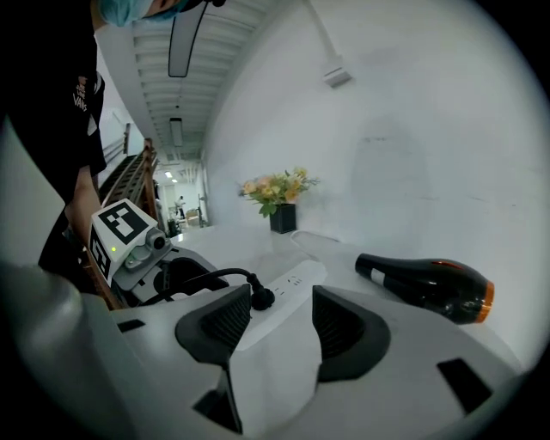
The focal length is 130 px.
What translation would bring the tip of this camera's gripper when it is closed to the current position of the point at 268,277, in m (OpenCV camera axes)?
(-0.012, 0.074, 0.176)

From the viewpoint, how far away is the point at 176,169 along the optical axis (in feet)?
9.532

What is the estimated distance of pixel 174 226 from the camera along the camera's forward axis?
2.864 metres

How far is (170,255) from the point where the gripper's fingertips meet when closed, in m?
0.153

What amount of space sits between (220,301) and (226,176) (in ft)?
4.611

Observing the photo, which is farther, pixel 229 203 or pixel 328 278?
pixel 229 203

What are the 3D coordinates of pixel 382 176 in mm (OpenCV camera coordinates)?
(284, -121, 281)

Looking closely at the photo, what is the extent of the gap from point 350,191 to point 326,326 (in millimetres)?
388

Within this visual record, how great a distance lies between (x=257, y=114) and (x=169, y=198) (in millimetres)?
3625

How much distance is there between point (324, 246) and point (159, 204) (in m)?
3.156

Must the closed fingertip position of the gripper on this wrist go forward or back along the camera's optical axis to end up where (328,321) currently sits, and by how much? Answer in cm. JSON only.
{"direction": "back", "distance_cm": 3.2}

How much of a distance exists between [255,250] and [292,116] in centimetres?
57.8

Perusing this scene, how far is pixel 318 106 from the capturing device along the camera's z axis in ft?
1.220

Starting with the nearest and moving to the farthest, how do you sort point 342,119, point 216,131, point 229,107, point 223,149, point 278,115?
point 342,119 < point 278,115 < point 229,107 < point 223,149 < point 216,131

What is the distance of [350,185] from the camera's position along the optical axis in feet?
1.191

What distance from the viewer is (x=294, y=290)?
0.628ft

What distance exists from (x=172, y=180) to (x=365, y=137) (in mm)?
4225

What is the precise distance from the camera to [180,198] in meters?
2.974

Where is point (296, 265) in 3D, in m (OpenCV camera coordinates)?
(0.049, 0.112, 0.320)

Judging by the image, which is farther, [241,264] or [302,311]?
[241,264]

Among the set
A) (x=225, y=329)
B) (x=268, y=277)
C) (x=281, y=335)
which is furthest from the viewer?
(x=268, y=277)

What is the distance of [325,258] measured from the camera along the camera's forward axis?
33.3cm

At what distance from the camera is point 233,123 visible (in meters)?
0.970

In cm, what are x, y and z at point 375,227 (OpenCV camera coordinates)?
(28.4, 1.7, 31.9)

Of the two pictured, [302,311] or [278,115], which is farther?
[278,115]

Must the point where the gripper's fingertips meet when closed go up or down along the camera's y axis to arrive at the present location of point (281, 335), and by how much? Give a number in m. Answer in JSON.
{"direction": "down", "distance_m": 0.095}

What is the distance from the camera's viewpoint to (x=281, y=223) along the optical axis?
54.4 cm
